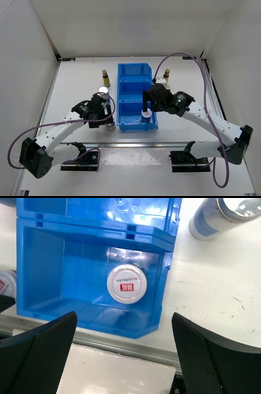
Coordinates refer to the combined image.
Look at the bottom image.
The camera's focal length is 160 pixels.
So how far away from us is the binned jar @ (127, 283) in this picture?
24.1 cm
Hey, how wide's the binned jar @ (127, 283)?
6.1 cm
